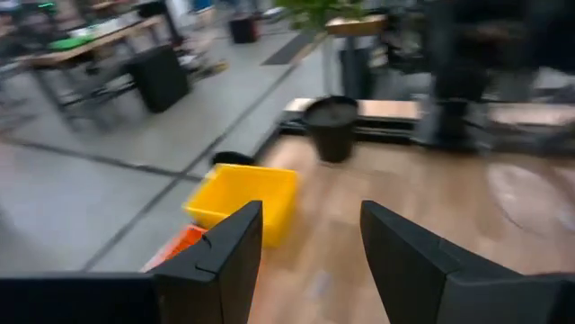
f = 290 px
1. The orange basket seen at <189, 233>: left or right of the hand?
left
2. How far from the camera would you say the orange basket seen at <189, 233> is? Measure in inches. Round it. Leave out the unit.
17
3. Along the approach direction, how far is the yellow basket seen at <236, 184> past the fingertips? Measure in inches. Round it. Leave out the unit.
15
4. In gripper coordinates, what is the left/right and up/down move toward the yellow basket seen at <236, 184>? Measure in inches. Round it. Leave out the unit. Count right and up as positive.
[-4, -6]
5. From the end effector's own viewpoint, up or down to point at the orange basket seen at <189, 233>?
down
